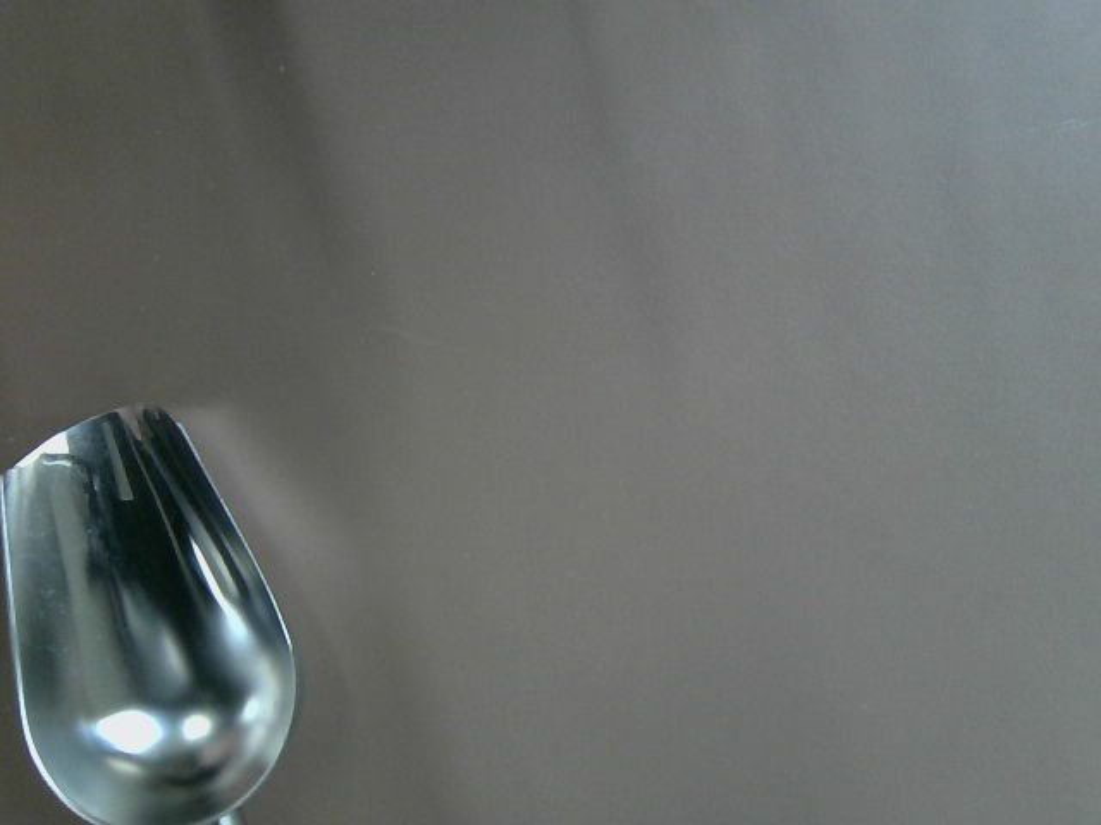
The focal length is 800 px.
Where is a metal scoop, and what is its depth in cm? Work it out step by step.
Location: (150, 643)
Endpoints: (13, 635), (274, 603)
Size in pixels = sqrt((274 - 13)^2 + (635 - 603)^2) = 263 px
True size: about 8.6 cm
Distance = focal length * true size / size in pixels = 800 * 8.6 / 263 = 26.2 cm
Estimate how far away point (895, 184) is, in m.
0.289
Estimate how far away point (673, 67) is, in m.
0.282
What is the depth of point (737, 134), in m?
0.285
